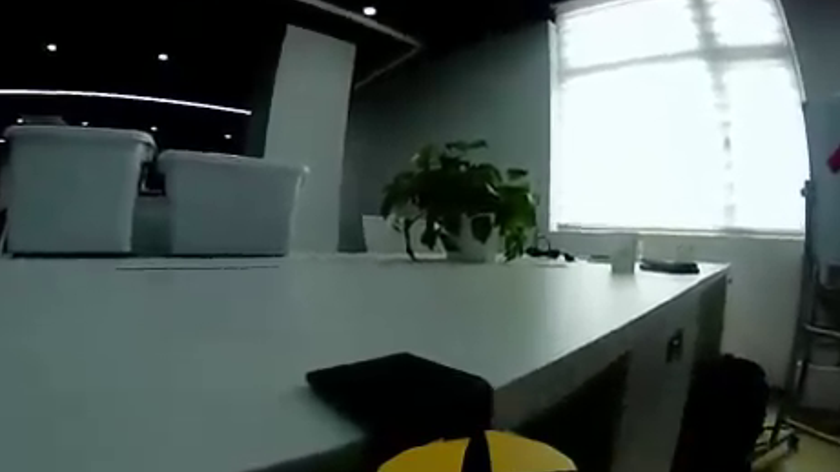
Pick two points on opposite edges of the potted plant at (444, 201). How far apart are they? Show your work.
True size ~ 41.0 cm
Endpoints: (383, 201), (534, 201)
Size in pixels = 534 - 383 = 151 px
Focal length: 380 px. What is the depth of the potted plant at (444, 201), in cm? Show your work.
Depth = focal length * true size / size in pixels = 380 * 41.0 / 151 = 103.2 cm
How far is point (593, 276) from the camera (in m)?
0.666
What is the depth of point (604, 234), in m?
2.417
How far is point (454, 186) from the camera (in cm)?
98.7
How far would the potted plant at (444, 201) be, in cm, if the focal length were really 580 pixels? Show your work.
Depth = focal length * true size / size in pixels = 580 * 41.0 / 151 = 157.5 cm
